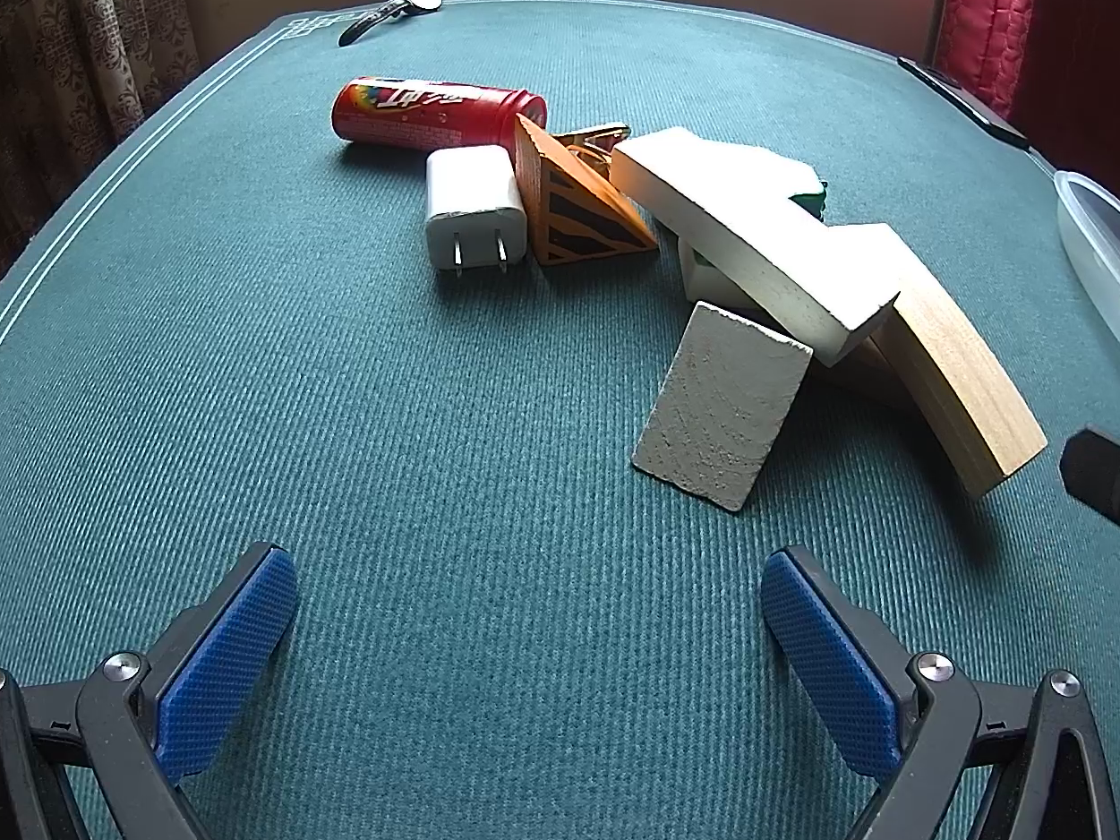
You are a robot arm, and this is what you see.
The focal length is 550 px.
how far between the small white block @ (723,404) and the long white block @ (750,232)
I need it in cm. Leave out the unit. 4.6
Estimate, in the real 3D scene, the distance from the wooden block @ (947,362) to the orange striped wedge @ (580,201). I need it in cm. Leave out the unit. 11.2
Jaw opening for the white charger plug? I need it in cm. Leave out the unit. 2.8
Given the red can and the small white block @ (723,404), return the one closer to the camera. small white block
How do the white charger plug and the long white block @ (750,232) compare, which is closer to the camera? long white block
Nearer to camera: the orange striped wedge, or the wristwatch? orange striped wedge
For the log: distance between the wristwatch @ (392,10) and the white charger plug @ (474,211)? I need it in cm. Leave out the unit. 33.2
